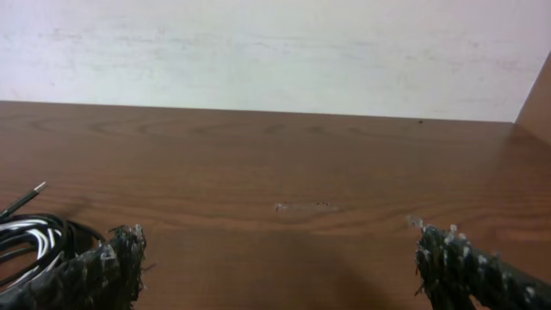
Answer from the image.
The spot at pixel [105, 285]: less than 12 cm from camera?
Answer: Yes.
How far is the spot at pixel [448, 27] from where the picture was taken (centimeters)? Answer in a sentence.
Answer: Measured from the camera, the spot at pixel [448, 27] is 52.9 cm away.
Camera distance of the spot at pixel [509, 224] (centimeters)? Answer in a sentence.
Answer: The camera depth at the spot at pixel [509, 224] is 35.2 cm.
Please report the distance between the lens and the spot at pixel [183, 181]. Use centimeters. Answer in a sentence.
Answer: The photo places the spot at pixel [183, 181] at a depth of 39.7 cm.
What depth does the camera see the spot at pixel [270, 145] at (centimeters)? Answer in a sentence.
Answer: The photo places the spot at pixel [270, 145] at a depth of 49.6 cm.
